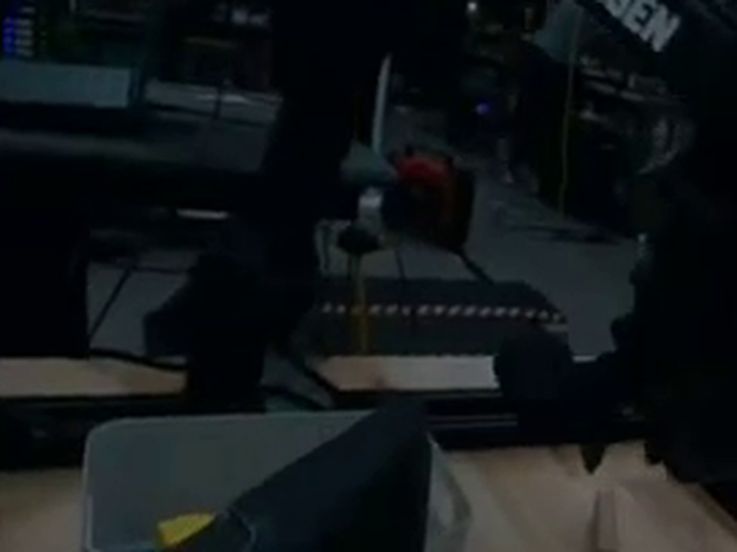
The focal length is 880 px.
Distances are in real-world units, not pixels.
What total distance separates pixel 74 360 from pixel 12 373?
0.048 m

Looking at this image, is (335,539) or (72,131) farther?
(72,131)

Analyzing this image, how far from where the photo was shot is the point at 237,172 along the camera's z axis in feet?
3.094

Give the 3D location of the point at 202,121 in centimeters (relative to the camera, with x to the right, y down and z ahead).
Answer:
(-19.1, -18.5, 111.2)

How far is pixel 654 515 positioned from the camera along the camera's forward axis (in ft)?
2.066

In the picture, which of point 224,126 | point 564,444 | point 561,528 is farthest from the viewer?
point 224,126

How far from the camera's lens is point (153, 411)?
692mm

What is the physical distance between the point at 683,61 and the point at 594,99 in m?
4.729

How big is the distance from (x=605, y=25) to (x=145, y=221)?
2.083 ft

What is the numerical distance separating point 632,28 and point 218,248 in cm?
32.6

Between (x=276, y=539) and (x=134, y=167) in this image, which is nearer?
(x=276, y=539)

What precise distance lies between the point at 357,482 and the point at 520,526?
558 millimetres

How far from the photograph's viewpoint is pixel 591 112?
4920mm

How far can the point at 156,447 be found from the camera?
545mm

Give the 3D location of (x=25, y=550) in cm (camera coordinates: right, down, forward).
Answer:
(-19.3, 15.9, 55.1)

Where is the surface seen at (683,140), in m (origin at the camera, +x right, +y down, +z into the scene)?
(0.153, -0.066, 0.410)

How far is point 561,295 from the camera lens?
3.696 metres

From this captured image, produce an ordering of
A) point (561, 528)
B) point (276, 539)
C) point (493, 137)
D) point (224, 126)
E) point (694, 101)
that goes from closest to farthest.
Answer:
point (276, 539), point (694, 101), point (561, 528), point (224, 126), point (493, 137)

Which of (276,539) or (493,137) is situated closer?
(276,539)

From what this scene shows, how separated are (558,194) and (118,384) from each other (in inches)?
180.46

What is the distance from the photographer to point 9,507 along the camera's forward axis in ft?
1.942

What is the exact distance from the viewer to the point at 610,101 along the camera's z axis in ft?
15.875

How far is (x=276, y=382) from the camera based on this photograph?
0.716 metres
